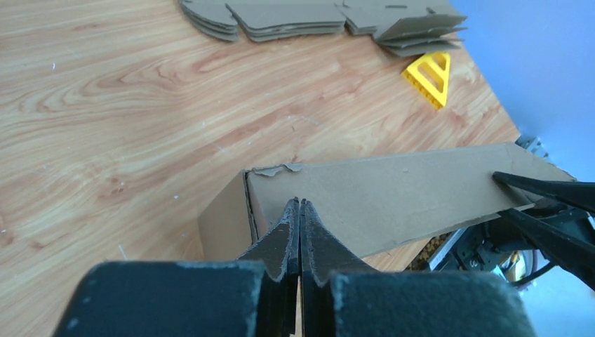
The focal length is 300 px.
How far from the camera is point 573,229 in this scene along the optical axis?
1.216ft

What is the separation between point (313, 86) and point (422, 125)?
0.208m

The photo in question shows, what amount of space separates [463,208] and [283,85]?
285mm

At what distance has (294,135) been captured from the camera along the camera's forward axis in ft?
1.298

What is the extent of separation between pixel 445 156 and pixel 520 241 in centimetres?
32.9

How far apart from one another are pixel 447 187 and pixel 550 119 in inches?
24.07

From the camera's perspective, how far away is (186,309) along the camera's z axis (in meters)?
0.031

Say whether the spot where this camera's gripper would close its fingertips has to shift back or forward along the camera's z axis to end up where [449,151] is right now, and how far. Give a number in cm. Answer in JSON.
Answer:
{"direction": "forward", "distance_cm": 8.4}

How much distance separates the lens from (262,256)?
8.2 cm

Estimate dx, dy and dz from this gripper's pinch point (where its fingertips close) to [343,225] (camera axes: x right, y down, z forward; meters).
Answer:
(0.023, 0.011, 0.012)

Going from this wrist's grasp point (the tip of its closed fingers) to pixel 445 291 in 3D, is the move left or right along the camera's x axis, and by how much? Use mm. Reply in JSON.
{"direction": "right", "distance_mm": 17}

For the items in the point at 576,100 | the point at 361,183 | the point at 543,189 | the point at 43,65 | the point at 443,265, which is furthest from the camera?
the point at 576,100

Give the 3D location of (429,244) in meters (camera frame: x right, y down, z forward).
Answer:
(0.191, 0.111, 0.457)

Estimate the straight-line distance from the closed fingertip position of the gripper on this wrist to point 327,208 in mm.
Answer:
21

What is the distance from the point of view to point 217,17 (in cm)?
36.7

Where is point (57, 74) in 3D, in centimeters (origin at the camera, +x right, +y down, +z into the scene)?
(-24.3, -9.6, 29.6)

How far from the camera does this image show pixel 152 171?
1.015 ft

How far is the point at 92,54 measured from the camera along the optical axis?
315mm

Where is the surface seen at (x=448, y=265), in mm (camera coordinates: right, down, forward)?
(218, 141, 450)

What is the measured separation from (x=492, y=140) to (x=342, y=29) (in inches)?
14.52

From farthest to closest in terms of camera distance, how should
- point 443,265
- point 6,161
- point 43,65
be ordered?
point 443,265, point 43,65, point 6,161

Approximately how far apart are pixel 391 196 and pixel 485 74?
654 millimetres

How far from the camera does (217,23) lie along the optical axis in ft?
1.186

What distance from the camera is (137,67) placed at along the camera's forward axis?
33.1cm

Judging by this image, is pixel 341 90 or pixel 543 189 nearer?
pixel 543 189

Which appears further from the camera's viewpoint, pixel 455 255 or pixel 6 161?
pixel 455 255

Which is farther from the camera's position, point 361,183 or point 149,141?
point 149,141
